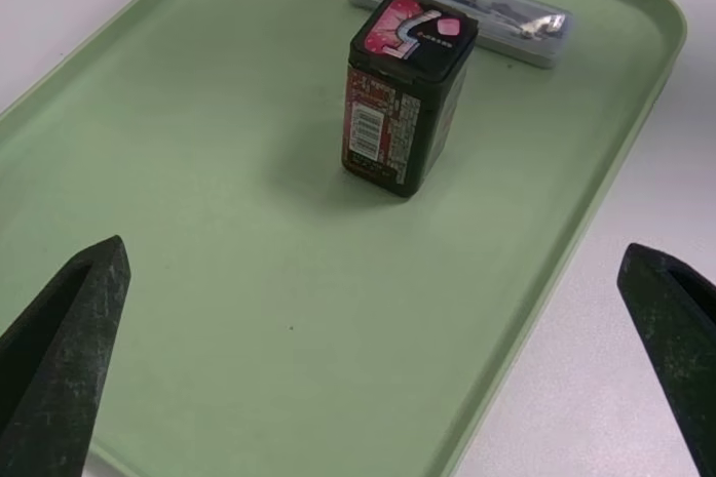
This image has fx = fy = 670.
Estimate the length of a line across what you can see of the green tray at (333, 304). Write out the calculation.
True size ≈ 27.1 cm
Edges: (59, 65), (530, 322)
Size in the image = √((530 − 59)² + (322 − 65)²) = 537 px
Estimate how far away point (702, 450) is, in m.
0.097
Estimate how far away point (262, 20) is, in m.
0.377
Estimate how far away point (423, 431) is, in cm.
26.9
